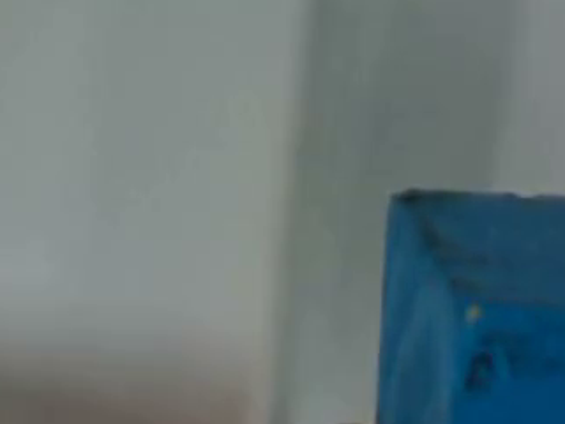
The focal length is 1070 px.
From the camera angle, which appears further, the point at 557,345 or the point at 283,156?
the point at 283,156

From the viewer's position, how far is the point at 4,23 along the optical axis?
0.351m

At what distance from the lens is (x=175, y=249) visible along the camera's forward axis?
330mm

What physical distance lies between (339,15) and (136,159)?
0.260 ft

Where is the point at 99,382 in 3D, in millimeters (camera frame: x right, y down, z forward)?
(-55, 52, 322)

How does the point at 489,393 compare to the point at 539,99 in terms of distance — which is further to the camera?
the point at 539,99

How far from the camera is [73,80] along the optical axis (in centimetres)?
34.5

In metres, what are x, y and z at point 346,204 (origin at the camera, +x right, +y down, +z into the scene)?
(0.020, -0.002, 0.329)

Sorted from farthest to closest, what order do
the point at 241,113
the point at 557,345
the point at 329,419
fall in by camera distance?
the point at 241,113
the point at 329,419
the point at 557,345

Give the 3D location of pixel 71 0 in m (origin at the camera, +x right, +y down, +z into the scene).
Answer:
(-0.069, -0.070, 0.351)

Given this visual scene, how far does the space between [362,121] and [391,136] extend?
0.39 inches

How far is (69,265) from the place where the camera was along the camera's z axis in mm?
331

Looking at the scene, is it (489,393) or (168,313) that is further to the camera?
(168,313)

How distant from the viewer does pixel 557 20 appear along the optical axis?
33.8 centimetres

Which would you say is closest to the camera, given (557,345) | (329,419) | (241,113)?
(557,345)

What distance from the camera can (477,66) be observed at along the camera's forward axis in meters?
0.337

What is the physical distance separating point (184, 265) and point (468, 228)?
0.725ft

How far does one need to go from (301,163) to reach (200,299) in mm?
52

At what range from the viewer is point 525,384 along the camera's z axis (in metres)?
0.087

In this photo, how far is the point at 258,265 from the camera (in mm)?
327

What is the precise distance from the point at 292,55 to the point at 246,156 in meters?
0.036

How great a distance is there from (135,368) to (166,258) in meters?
0.035

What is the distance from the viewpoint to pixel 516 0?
1.117 feet
